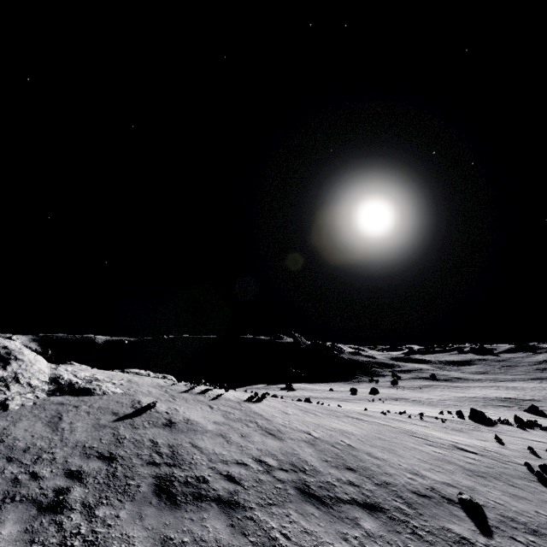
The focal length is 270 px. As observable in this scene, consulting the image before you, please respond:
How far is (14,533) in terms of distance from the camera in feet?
17.5

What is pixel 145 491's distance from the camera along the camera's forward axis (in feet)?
23.2

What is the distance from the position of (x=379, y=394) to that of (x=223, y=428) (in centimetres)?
5005

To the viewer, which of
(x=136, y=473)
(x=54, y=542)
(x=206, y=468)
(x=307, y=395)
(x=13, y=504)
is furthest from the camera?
(x=307, y=395)

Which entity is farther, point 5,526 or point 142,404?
point 142,404

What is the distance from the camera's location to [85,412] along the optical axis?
35.9 feet

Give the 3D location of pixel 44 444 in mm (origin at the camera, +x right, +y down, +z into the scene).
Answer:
(-7027, 5241, 8406)

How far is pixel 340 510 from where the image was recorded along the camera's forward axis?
25.3 feet

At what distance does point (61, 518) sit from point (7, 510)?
1.15 m

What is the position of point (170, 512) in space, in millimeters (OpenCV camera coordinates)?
(-2461, 5708, 6535)

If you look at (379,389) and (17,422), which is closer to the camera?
(17,422)

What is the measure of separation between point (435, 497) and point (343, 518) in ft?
13.7

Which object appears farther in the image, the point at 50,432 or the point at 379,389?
the point at 379,389

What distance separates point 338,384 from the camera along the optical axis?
3125 inches

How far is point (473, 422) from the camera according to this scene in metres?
25.2

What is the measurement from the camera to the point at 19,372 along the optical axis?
11906mm

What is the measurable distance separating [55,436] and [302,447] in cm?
890

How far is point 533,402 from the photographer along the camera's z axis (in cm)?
4381

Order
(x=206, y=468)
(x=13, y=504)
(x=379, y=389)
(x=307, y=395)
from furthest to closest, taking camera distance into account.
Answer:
(x=379, y=389)
(x=307, y=395)
(x=206, y=468)
(x=13, y=504)

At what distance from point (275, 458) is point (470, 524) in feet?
20.0

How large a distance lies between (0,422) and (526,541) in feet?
54.3

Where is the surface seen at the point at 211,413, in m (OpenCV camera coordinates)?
(-3.04, 6.85, 13.40)

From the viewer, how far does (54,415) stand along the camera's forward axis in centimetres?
1025
